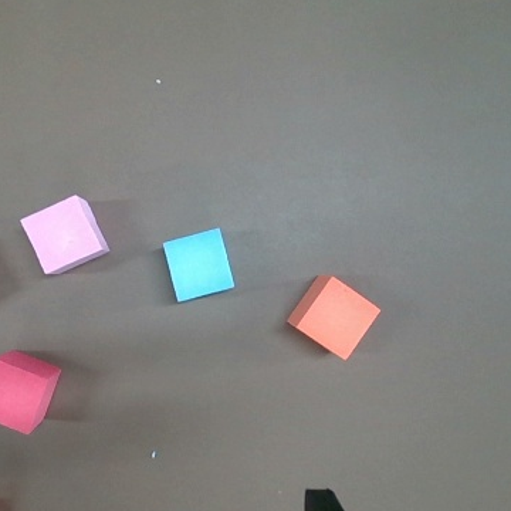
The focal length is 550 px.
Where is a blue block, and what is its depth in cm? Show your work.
Pixel: (196, 256)
Endpoints: (191, 236), (206, 294)
Span in the image = sqrt((206 - 191)**2 + (294 - 236)**2) = 60 px
Physical span ~ 5.8 cm
Depth = focal length * physical span / span in the image = 550 * 5.8 / 60 = 53.2 cm
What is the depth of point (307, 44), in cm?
57.9
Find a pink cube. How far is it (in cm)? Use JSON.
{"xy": [20, 386], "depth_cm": 55.2}
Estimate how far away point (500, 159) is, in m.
0.58
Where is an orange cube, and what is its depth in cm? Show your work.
Pixel: (332, 312)
Endpoints: (305, 295), (362, 335)
Span in the image = sqrt((362 - 305)**2 + (335 - 295)**2) = 70 px
Physical span ~ 6.8 cm
Depth = focal length * physical span / span in the image = 550 * 6.8 / 70 = 53.4 cm
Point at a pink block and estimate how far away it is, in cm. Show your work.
Pixel: (64, 233)
Endpoints: (34, 249), (95, 221)
Span in the image = sqrt((95 - 34)**2 + (249 - 221)**2) = 67 px
Physical span ~ 6.6 cm
Depth = focal length * physical span / span in the image = 550 * 6.6 / 67 = 54.2 cm
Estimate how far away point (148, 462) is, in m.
0.61
